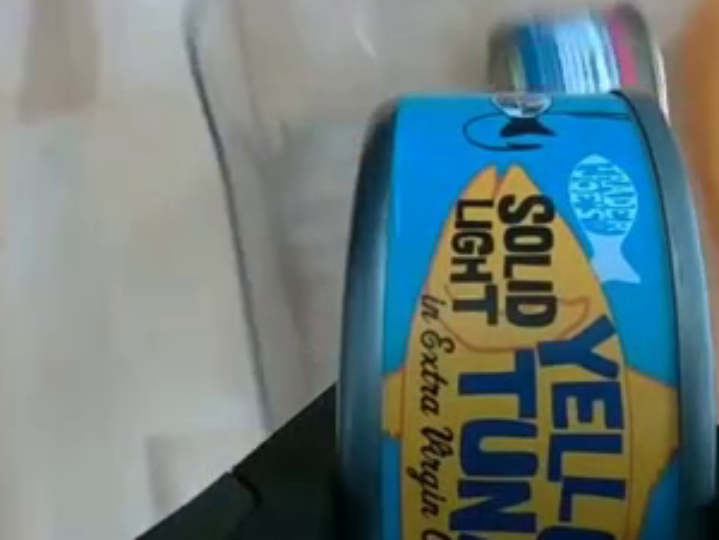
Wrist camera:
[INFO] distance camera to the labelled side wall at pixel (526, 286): 7.0 cm
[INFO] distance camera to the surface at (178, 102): 31.5 cm
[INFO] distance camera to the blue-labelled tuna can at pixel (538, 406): 6.7 cm
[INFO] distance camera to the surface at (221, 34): 32.1 cm
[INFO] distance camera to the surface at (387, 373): 7.1 cm
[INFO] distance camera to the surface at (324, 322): 29.7 cm
